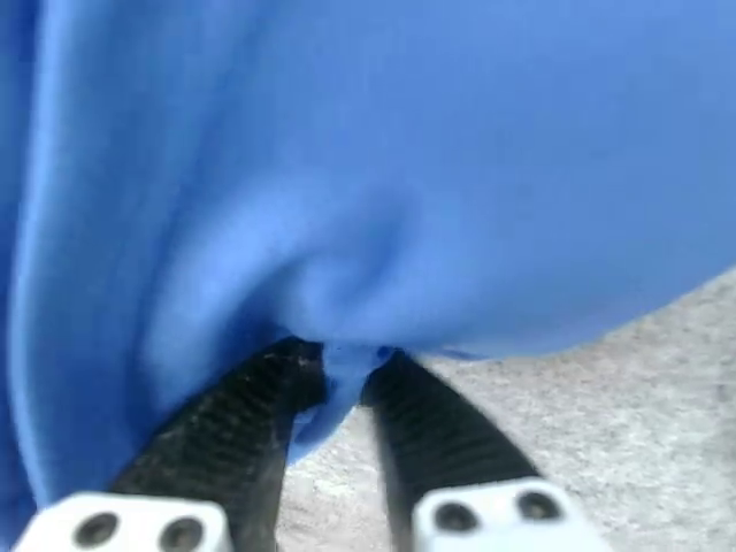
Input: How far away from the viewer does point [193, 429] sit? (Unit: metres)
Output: 0.093 metres
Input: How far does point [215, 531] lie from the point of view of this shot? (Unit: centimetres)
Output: 7.2 centimetres
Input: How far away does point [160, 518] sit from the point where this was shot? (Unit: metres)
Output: 0.073 metres
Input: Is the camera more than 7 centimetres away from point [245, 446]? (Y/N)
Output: Y
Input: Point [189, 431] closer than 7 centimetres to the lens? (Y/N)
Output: N
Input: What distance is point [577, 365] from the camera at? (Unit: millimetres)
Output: 115 millimetres
